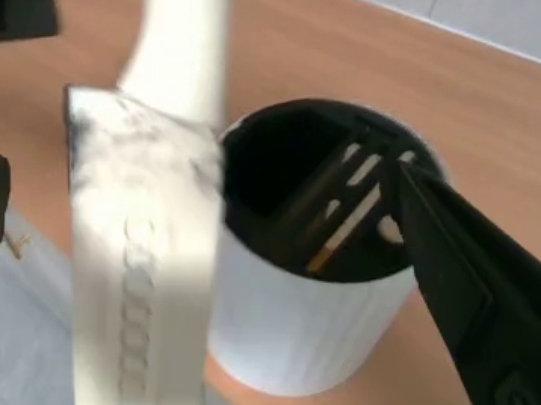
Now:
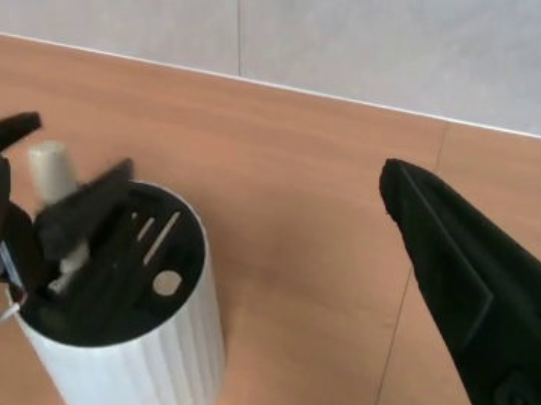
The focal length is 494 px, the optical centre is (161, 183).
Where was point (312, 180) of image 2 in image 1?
[500, 148]
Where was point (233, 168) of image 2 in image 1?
[406, 116]
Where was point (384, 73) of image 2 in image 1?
out of view
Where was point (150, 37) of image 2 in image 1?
out of view
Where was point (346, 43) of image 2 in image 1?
out of view
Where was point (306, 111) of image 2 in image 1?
[501, 67]
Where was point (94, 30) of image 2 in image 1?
out of view
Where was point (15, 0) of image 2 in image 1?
out of view
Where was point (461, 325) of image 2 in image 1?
on the gripper
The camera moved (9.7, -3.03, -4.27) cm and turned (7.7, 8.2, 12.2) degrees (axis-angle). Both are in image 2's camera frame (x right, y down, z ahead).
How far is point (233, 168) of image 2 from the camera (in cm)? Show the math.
Match in image 1: (406, 116)
Lens distortion: small
With the camera's turn undone = (406, 116) rotated by (-7.7, -8.2, -12.2) degrees = (310, 145)
Parallax in x = 310 − 233 = 77 px
Pixels from centre = 310 − 161 = 149 px
Depth = (focal length × move right − pixels from centre × move ahead) / parallax = (494 × 9.7 − 149 × (-4.27)) / 77 = (4791.8 − (-636.23)) / 77 = 5428.03 / 77 = 70.5 cm
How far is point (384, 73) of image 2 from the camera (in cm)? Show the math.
Match in image 1: out of view, so can't triangulate
Depth by eye ≈ 72.6 cm
